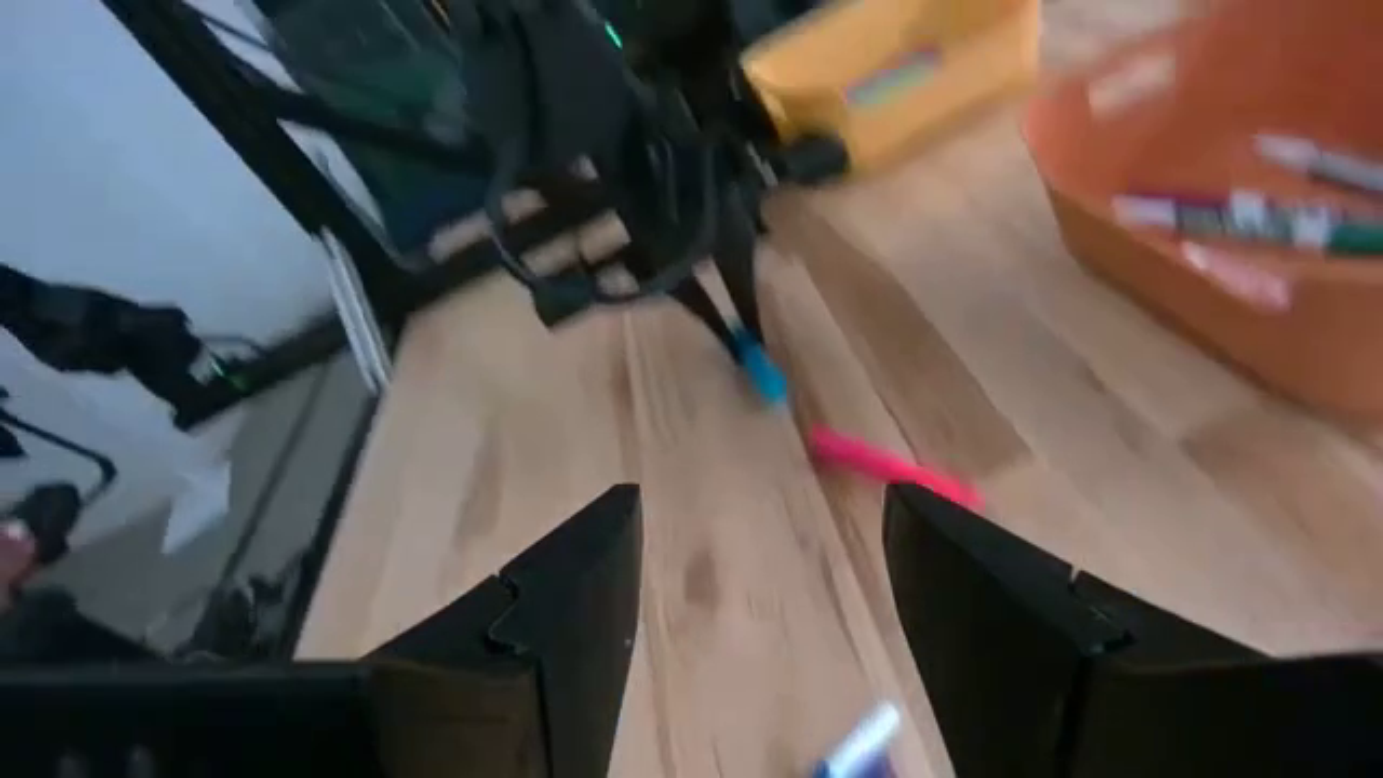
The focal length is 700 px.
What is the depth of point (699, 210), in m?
0.322
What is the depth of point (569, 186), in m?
0.659
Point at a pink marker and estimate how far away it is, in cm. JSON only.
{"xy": [837, 450], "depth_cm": 33.1}
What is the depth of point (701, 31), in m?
0.592
